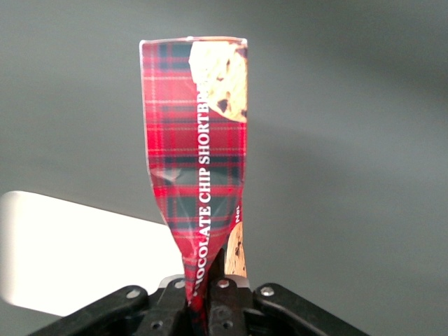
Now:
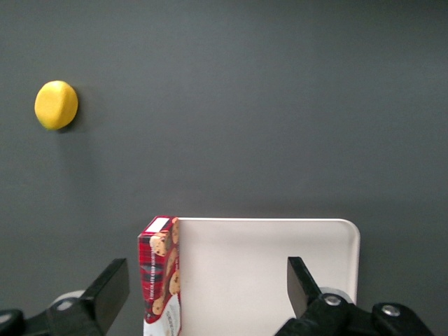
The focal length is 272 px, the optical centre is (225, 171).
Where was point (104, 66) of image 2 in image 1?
out of view
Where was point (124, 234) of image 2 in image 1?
out of view
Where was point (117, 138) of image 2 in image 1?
out of view
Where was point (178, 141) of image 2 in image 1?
[28, 122]
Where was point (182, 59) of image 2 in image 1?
[41, 38]
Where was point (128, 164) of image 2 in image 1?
out of view
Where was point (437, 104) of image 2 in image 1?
[277, 158]
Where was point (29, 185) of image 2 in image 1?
out of view
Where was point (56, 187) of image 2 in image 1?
out of view
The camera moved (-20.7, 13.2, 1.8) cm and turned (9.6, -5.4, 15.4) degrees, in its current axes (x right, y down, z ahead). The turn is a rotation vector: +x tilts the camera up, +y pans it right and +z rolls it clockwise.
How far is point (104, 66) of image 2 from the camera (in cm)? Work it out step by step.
Same point in image 1: out of view, so can't triangulate
Estimated depth ≈ 45.9 cm
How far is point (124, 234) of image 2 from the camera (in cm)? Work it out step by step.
Same point in image 1: out of view, so can't triangulate
Estimated depth ≈ 49.5 cm
